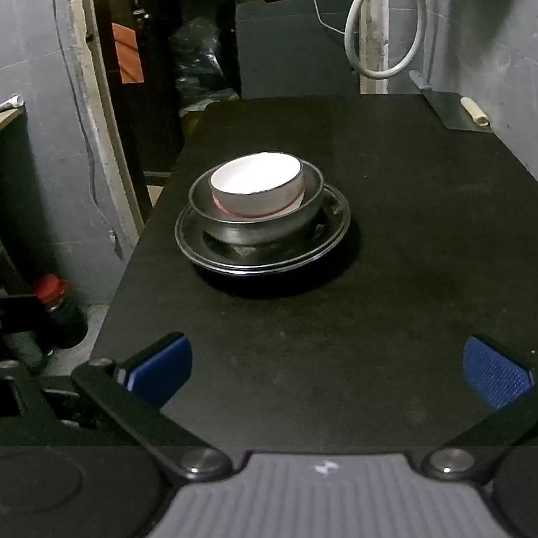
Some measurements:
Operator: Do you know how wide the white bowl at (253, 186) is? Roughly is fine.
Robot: 82 millimetres
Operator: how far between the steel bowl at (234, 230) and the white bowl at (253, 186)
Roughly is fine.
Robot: 42 millimetres
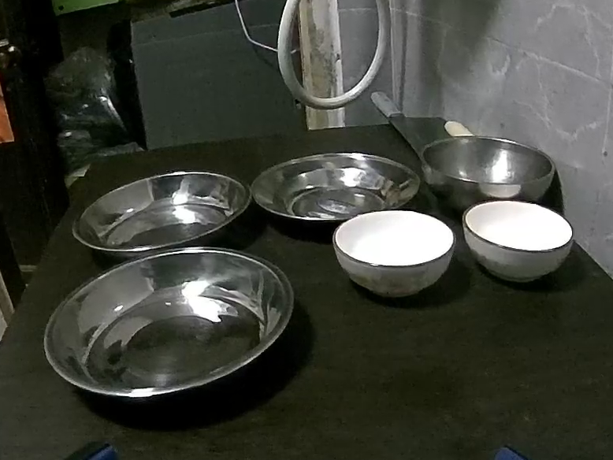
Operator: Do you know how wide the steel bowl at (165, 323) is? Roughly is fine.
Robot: 165 millimetres
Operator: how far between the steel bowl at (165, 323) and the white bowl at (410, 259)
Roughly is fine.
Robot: 182 millimetres
